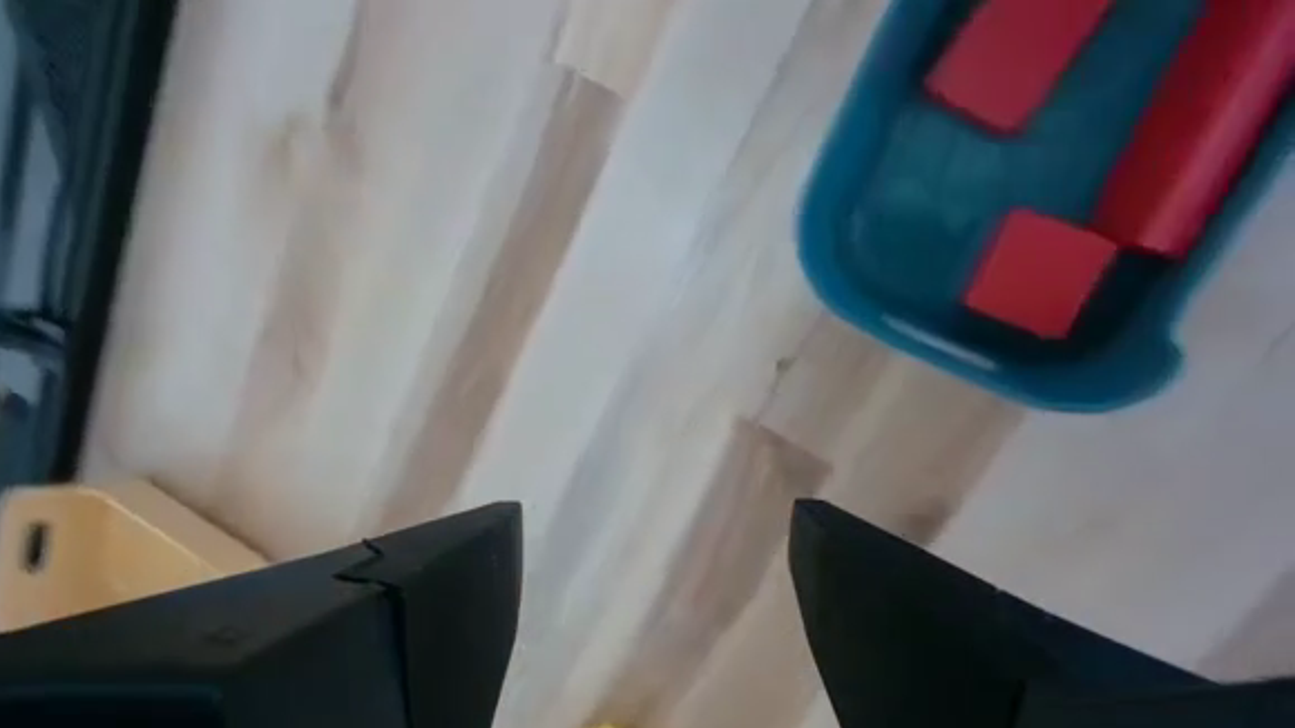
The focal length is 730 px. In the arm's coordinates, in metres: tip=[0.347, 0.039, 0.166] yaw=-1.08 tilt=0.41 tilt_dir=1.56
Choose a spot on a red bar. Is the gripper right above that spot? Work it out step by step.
Red bar: pixel (1233, 68)
Going straight down, the gripper lands at: (783, 391)
Gap right in the image ≈ 0.113 m
Gap up in the image ≈ 0.093 m
Image right, in the arm's axes = (cos(yaw), sin(yaw)) = (cos(-1.08), sin(-1.08)) = (0.471, -0.882)
Image up, in the arm's axes = (-sin(yaw), cos(yaw)) = (0.882, 0.471)
Move = gap right * image right + gap up * image up = 0.113 * (0.471, -0.882) + 0.093 * (0.882, 0.471) = (0.135, -0.056) m
Goal = tip + move = (0.347, 0.039) + (0.135, -0.056) = (0.482, -0.017) m
Distance to move = sqrt(0.135^2 + (-0.056)^2) = 0.146 m
Lined up (within 0.02 m)? 0.146 >= 0.02, so no
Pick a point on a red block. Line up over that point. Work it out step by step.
Red block: pixel (1043, 264)
Going straight down, the gripper lands at: (783, 391)
Gap right in the image ≈ 0.075 m
Gap up in the image ≈ 0.044 m
Image right, in the arm's axes = (cos(yaw), sin(yaw)) = (cos(-1.08), sin(-1.08)) = (0.471, -0.882)
Image up, in the arm's axes = (-sin(yaw), cos(yaw)) = (0.882, 0.471)
Move = gap right * image right + gap up * image up = 0.075 * (0.471, -0.882) + 0.044 * (0.882, 0.471) = (0.074, -0.045) m
Goal = tip + move = (0.347, 0.039) + (0.074, -0.045) = (0.421, -0.006) m
Distance to move = sqrt(0.074^2 + (-0.045)^2) = 0.087 m
Lined up already (within 0.02 m)? 0.087 >= 0.02, so no
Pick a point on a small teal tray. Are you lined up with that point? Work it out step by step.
Small teal tray: pixel (921, 179)
Going straight down, the gripper lands at: (783, 391)
Gap right in the image ≈ 0.043 m
Gap up in the image ≈ 0.074 m
Image right, in the arm's axes = (cos(yaw), sin(yaw)) = (cos(-1.08), sin(-1.08)) = (0.471, -0.882)
Image up, in the arm's axes = (-sin(yaw), cos(yaw)) = (0.882, 0.471)
Move = gap right * image right + gap up * image up = 0.043 * (0.471, -0.882) + 0.074 * (0.882, 0.471) = (0.086, -0.003) m
Goal = tip + move = (0.347, 0.039) + (0.086, -0.003) = (0.433, 0.036) m
Distance to move = sqrt(0.086^2 + (-0.003)^2) = 0.086 m
Lined up (within 0.02 m)? 0.086 >= 0.02, so no
